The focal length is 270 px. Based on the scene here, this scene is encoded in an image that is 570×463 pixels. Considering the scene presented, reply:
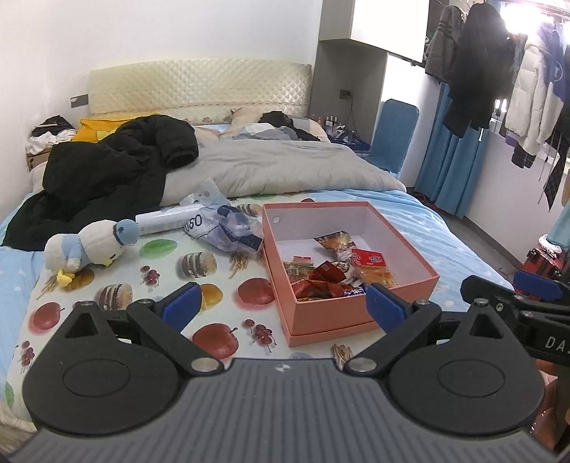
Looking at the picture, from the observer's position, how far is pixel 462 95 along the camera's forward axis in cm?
108.2

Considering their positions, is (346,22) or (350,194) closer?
(350,194)

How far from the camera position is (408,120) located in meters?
1.645

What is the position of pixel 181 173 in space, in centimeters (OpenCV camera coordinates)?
(-35.4, -17.4, 85.3)

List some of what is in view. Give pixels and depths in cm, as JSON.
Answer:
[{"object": "plush duck", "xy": [89, 246], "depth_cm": 49.3}, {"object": "open pink box", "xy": [360, 317], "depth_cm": 44.0}, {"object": "fruit-print bed cover", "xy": [214, 296], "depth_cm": 54.0}]

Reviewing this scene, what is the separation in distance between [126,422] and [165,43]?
223.8 cm

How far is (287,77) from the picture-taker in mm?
1927

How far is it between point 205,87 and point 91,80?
0.937 meters

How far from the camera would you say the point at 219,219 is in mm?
642

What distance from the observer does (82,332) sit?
69 mm

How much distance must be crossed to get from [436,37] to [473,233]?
1.718m

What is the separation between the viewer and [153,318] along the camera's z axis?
78mm

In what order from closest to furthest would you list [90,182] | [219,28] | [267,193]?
1. [90,182]
2. [267,193]
3. [219,28]

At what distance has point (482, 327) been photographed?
0.238 ft

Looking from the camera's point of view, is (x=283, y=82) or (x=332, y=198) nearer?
(x=332, y=198)

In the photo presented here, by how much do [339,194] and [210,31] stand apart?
1.686 metres

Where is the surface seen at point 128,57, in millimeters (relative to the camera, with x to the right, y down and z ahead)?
(-1195, -1273, 1484)

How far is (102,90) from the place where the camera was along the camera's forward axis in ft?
4.812
